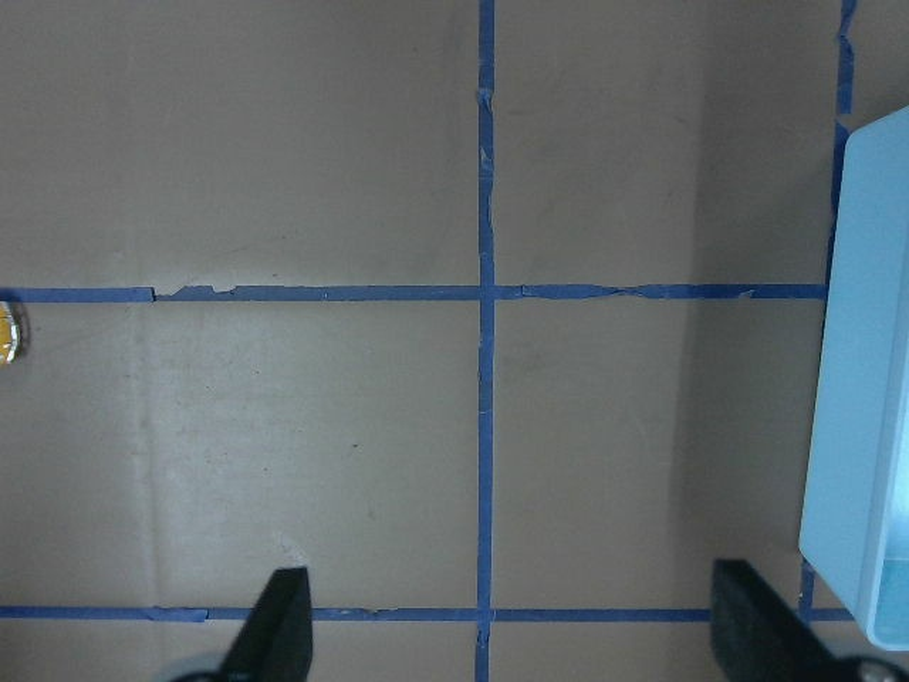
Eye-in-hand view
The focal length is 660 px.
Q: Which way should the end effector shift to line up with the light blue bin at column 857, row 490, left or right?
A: right
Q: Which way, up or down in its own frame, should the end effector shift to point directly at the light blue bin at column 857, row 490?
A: down
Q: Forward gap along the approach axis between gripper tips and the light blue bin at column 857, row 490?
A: approx. 23.5 centimetres
